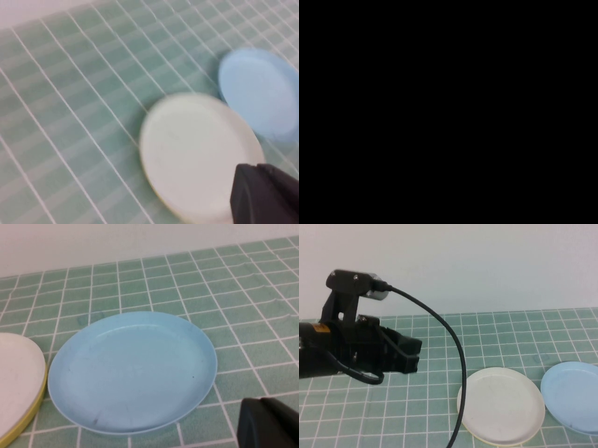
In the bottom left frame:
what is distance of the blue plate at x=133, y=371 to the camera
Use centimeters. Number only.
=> 33.3
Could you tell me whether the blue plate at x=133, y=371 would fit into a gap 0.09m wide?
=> No
